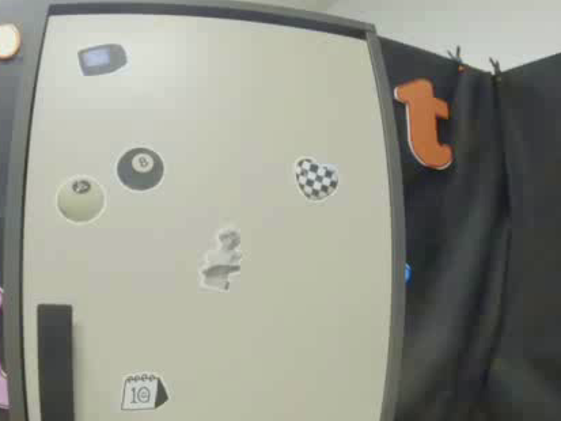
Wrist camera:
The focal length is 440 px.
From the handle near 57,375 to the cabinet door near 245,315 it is 168 millimeters.
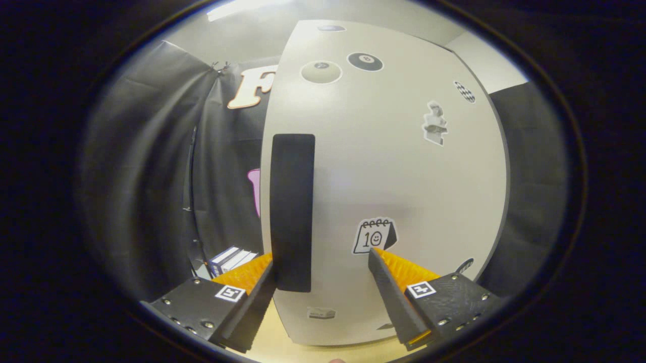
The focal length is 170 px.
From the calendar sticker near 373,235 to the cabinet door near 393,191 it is 50 millimeters.
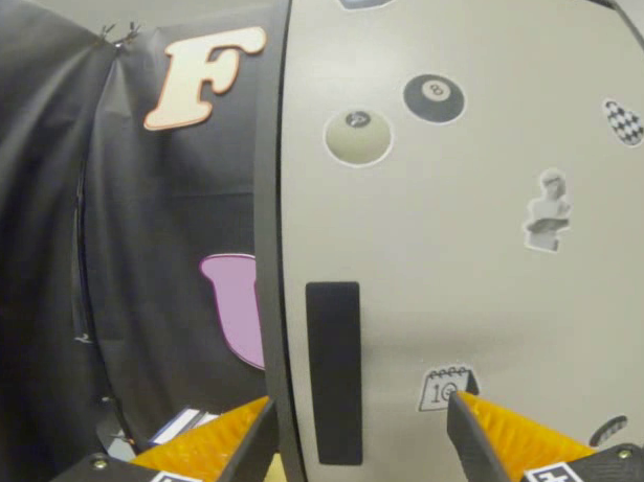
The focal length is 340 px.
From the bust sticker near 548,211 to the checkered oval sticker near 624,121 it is 126 millimeters.
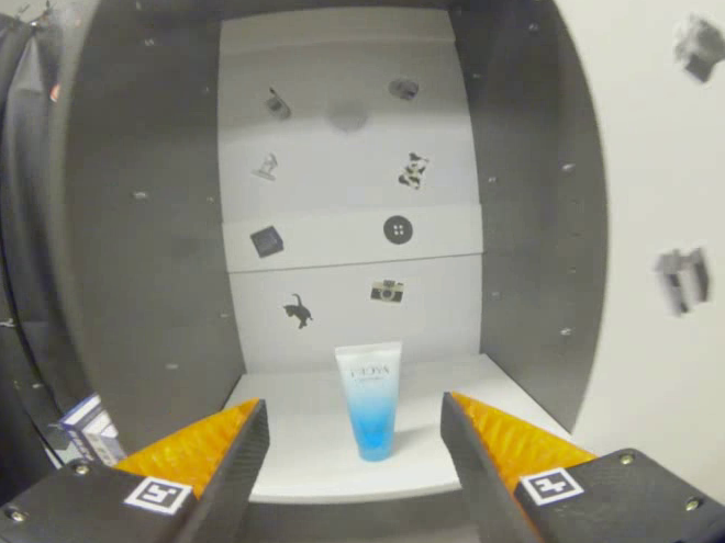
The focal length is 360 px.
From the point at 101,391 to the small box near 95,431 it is 369 millimeters.
